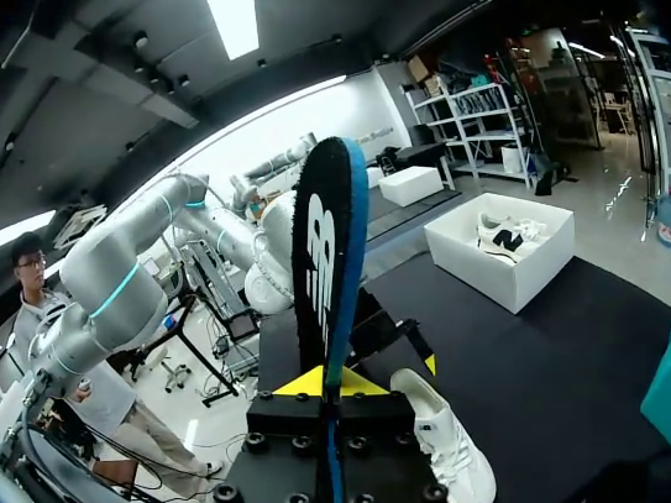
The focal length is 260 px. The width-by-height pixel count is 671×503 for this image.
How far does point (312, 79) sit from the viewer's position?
4027 millimetres

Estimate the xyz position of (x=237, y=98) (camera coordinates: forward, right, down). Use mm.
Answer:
(3869, -1732, -2806)

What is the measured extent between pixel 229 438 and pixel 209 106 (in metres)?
4.90

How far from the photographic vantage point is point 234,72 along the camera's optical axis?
345.0 centimetres

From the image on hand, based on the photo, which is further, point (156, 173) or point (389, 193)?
point (156, 173)

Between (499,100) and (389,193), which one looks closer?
(389,193)

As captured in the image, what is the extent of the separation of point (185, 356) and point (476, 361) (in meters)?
3.35

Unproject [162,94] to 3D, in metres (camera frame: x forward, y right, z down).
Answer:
(2.261, -2.126, -2.021)

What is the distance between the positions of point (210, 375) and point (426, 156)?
3743mm

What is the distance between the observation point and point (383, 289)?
842mm

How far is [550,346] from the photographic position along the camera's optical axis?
1.200ft

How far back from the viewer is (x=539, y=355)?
1.208 ft

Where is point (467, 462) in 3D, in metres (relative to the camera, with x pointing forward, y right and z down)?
(0.235, 0.187, 0.288)

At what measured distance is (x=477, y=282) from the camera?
60.8 cm

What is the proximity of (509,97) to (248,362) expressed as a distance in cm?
402.4

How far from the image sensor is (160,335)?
1.49m

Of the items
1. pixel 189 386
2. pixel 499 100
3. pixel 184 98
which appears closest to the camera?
pixel 189 386

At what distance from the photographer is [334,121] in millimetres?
4369

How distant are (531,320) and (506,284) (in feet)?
0.35

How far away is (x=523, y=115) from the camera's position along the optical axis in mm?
2143

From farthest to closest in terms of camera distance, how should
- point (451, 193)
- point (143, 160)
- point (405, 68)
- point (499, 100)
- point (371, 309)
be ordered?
point (405, 68) > point (143, 160) > point (499, 100) > point (451, 193) > point (371, 309)

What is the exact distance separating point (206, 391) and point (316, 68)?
520.8cm

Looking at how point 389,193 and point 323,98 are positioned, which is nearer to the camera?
point 389,193
